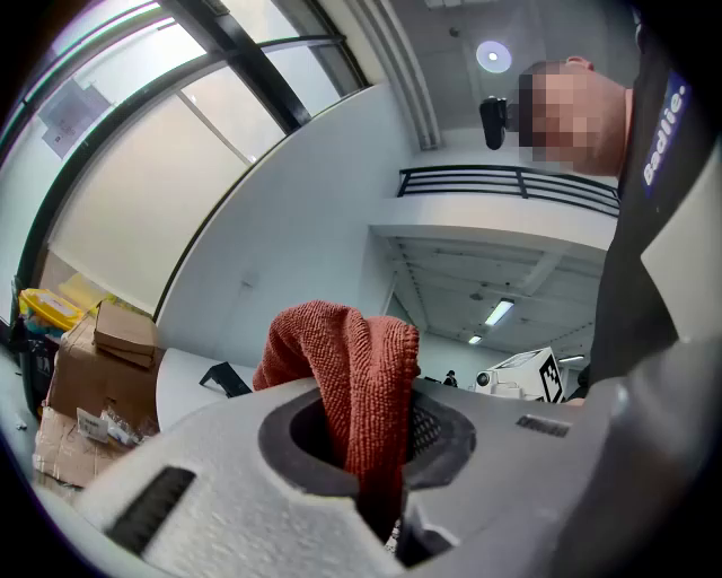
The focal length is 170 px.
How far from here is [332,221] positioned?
1.374m

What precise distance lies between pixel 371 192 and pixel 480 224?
1172 millimetres

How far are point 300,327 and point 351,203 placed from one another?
1656mm

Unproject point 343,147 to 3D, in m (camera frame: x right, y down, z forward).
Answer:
(-0.158, -1.278, 1.279)

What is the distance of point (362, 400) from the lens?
70 mm

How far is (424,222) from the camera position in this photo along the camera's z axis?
150.0 cm

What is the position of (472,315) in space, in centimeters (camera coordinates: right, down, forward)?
(249.4, 61.4, 340.3)

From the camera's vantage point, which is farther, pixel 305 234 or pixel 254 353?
pixel 305 234

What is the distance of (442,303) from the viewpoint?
3.516m

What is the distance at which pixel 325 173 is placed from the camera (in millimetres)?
1197

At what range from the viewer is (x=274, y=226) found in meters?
0.968

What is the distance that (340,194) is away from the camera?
4.522ft

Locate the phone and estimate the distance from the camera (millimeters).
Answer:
(226, 379), 494 millimeters

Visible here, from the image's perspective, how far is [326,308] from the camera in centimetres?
9.5

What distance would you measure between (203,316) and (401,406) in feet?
3.469

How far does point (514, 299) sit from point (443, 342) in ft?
10.941

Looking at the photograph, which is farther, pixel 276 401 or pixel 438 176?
pixel 438 176

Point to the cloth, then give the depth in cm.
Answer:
(351,384), 7.5 cm

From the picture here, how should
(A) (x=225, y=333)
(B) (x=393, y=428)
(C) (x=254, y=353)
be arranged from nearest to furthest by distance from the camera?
(B) (x=393, y=428) < (A) (x=225, y=333) < (C) (x=254, y=353)
